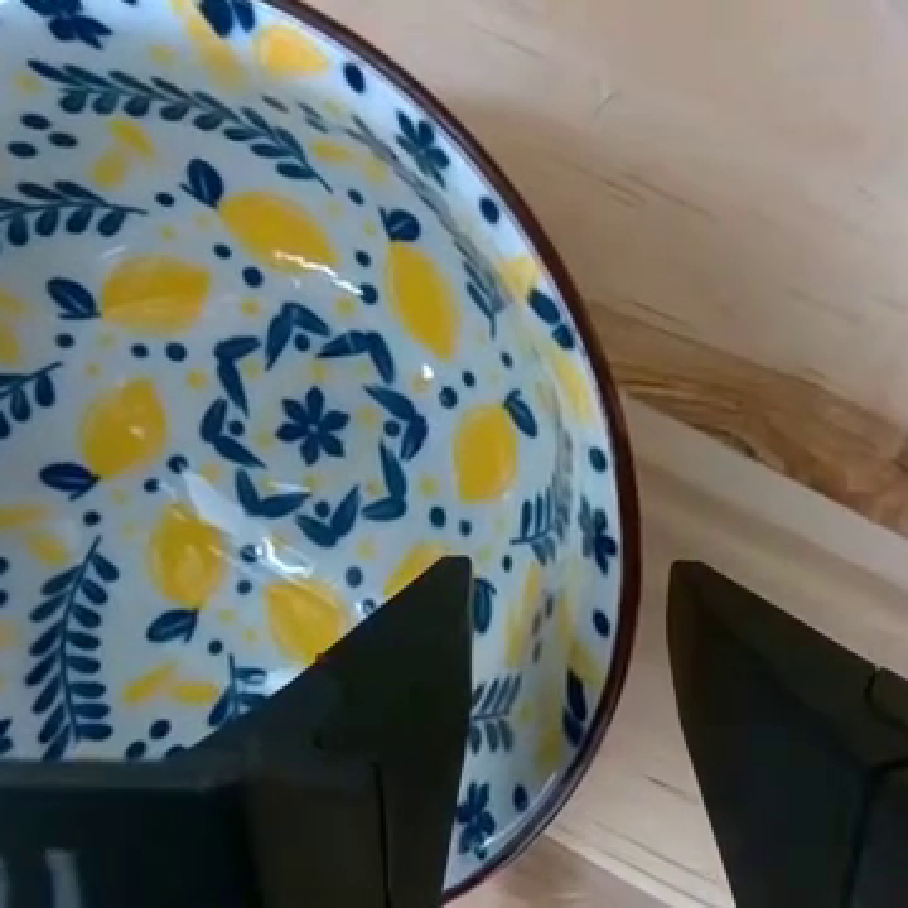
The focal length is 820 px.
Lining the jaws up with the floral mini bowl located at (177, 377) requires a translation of 6.8 cm to the left and 2.1 cm up.
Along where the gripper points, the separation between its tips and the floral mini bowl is 4.1 cm.
